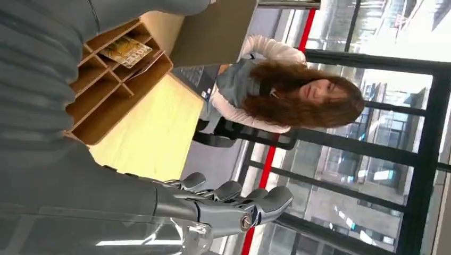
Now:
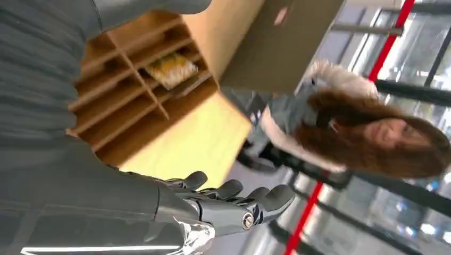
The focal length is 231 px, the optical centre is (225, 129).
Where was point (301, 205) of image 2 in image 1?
[259, 175]
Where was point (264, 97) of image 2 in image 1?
[211, 74]
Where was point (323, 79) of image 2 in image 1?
[260, 52]
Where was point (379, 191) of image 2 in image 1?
[322, 150]
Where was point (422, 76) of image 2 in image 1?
[342, 44]
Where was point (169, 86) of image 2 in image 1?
[129, 65]
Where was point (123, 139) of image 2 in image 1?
[94, 119]
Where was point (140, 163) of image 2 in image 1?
[107, 147]
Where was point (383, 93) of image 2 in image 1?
[314, 62]
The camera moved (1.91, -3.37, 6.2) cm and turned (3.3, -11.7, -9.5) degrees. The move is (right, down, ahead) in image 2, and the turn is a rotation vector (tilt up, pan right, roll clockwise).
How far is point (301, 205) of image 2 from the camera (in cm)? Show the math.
In image 1: (259, 175)
Lens distortion: small
With the camera's turn undone = (259, 175) rotated by (-3.3, 11.7, 9.5) degrees = (300, 201)
Shift in y = 201 - 205 = -4 px, too small to triangulate
Depth ≈ 344.4 cm
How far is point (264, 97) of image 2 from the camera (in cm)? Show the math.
In image 1: (211, 74)
Lens distortion: small
With the camera's turn undone = (211, 74) rotated by (-3.3, 11.7, 9.5) degrees = (266, 90)
Shift in y = 90 - 97 = -7 px, too small to triangulate
Depth ≈ 71.8 cm
